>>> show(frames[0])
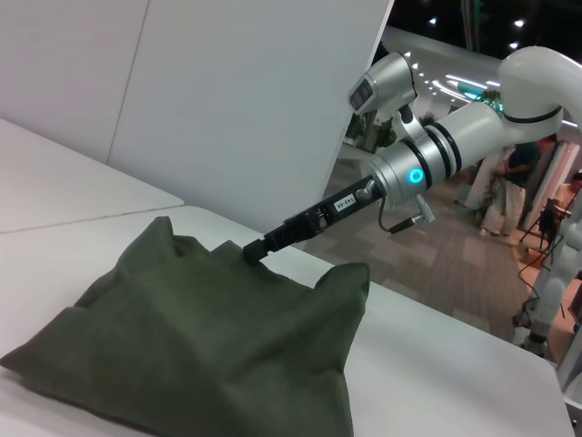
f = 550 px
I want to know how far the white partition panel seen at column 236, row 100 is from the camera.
Roughly 91.2cm from the viewpoint.

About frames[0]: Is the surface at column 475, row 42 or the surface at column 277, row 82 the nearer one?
That's the surface at column 277, row 82.

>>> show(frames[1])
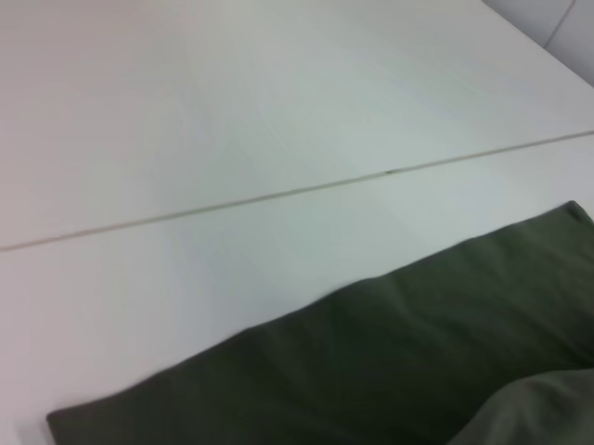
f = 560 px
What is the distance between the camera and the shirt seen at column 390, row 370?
Somewhere near 37.2cm.

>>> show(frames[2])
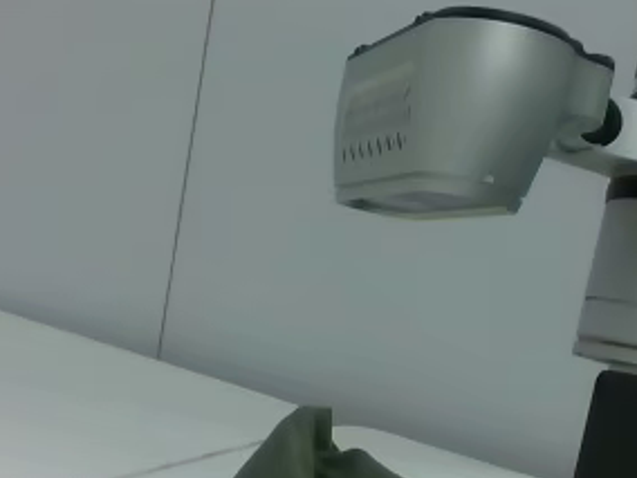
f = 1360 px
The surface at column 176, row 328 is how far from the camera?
112.3cm from the camera.

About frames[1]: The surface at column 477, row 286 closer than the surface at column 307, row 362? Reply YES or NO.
NO

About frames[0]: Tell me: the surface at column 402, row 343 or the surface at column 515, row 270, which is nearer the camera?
Going with the surface at column 402, row 343.

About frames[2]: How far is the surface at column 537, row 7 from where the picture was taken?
It's 97.0cm away.

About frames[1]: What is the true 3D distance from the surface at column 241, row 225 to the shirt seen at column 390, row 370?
~15.1cm

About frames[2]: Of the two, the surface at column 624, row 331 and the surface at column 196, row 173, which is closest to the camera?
That's the surface at column 624, row 331.

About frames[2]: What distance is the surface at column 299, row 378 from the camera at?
The depth is 107.2cm.

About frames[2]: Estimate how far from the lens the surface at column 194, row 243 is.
Roughly 111.1cm.

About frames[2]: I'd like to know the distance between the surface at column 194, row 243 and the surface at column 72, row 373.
I get 16.1cm.

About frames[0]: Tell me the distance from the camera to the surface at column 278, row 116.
The depth is 89.4cm.

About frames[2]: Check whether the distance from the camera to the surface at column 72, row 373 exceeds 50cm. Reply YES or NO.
YES

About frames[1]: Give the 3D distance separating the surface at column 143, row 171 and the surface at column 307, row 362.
About 19.7cm, straight-line.

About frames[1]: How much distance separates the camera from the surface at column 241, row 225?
I'd estimate 42.8cm.

